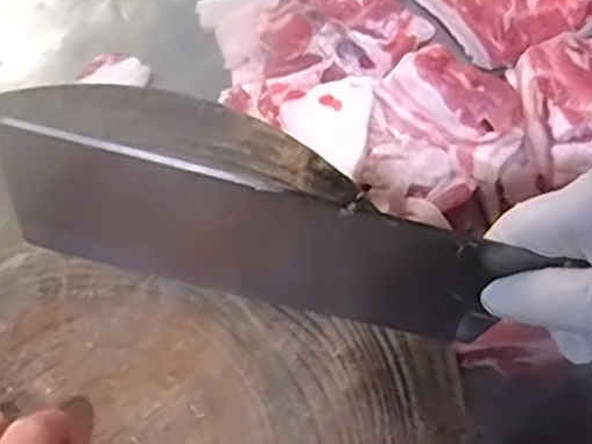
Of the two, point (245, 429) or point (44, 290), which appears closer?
point (245, 429)

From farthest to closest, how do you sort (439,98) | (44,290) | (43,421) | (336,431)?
(439,98) > (44,290) > (336,431) > (43,421)

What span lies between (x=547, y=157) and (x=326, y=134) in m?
0.160

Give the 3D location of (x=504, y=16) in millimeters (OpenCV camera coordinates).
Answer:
(164, -160, 591)

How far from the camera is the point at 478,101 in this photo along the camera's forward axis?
0.531m

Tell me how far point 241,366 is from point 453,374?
11.0 centimetres

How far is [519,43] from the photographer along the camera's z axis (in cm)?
57.6

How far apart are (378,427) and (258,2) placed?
0.385 meters

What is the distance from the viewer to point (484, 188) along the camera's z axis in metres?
0.544

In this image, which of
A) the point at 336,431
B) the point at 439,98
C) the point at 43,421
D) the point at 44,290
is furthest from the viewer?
the point at 439,98

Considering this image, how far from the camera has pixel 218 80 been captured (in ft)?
1.970

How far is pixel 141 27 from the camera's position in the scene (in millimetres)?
632

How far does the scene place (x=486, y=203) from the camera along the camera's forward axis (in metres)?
0.549

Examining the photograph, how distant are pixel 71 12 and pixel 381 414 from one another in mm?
441

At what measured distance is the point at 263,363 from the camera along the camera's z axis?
15.11 inches

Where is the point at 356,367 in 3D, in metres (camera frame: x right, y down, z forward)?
(0.031, 0.076, 0.381)

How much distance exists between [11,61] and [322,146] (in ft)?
0.881

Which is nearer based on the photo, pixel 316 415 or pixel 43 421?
pixel 43 421

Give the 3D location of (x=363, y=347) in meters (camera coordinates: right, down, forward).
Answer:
(0.035, 0.066, 0.386)

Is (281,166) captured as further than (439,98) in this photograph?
No

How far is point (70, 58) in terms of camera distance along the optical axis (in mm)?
621

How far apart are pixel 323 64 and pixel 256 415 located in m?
0.289

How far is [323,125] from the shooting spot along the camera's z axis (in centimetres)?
54.4
